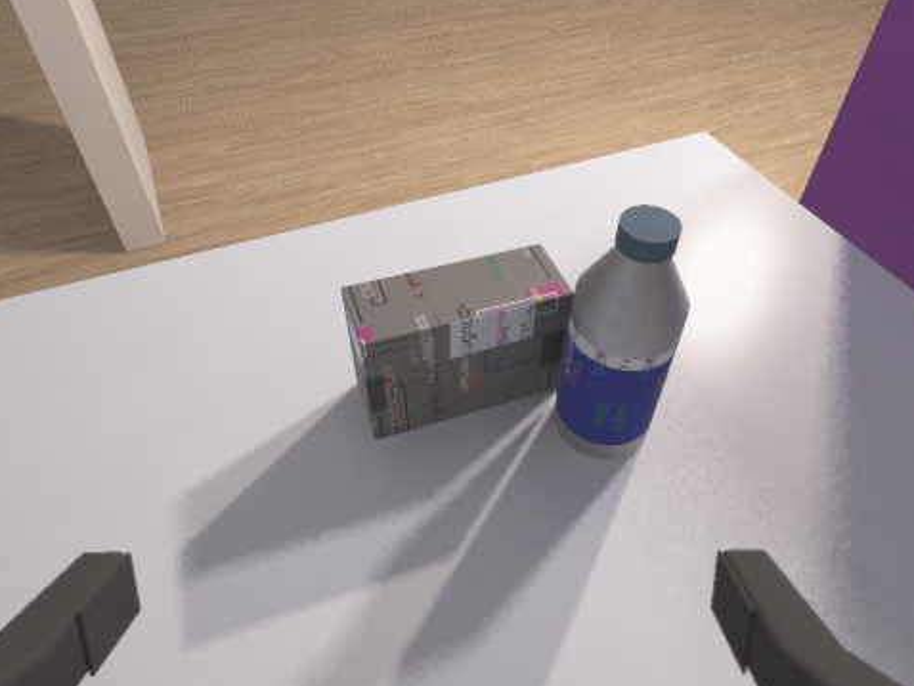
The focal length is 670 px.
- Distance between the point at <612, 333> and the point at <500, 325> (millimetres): 73 millimetres
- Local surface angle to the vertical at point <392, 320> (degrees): 90 degrees
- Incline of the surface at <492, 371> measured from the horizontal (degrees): 90 degrees
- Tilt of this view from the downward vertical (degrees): 43 degrees
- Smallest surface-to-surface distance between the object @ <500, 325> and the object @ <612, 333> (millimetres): 5 millimetres
